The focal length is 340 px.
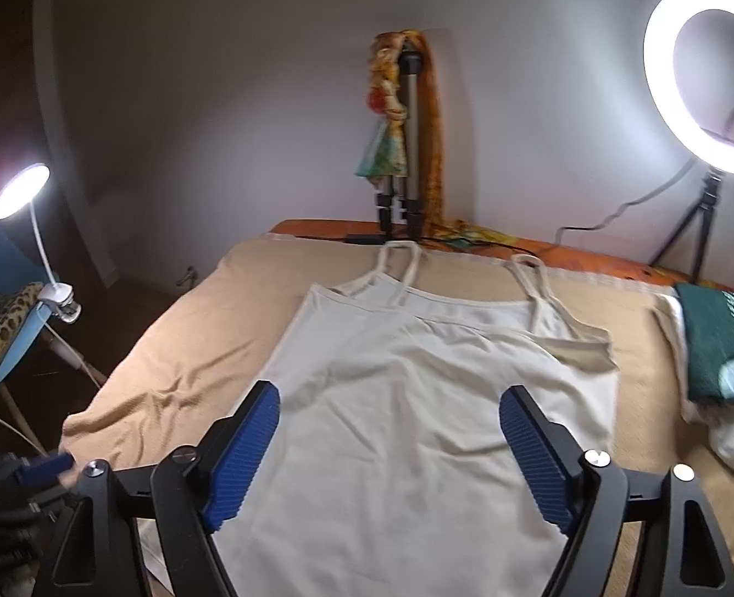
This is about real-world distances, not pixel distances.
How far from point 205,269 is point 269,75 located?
666 mm

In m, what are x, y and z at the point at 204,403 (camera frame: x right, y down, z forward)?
(-0.185, 0.117, 0.333)

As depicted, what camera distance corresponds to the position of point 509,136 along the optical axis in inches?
17.07

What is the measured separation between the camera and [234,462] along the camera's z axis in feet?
0.253

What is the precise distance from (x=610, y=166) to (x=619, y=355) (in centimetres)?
29.1

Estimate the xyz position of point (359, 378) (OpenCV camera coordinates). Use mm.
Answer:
(-8, 81, 335)

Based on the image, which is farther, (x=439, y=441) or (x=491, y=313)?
(x=491, y=313)

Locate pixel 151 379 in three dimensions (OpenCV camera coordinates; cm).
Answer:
(-28.7, 10.5, 36.9)

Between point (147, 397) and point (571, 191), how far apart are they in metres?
0.670

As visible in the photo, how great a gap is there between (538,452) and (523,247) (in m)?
0.493

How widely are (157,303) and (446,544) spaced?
1.408 m

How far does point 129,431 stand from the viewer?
0.306 m

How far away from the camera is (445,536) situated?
7.86 inches

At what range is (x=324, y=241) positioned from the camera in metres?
0.579

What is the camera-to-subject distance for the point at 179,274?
43.02 inches

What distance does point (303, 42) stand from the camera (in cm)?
45.1

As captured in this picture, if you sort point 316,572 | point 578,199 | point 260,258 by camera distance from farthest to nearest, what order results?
point 260,258 > point 578,199 > point 316,572

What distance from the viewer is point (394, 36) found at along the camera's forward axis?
359 mm

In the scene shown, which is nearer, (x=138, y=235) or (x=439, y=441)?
(x=439, y=441)

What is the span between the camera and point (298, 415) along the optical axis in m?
0.308

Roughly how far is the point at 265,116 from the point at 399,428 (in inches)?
23.89

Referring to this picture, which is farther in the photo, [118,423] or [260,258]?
[260,258]

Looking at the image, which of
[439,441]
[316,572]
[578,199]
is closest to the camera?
[316,572]
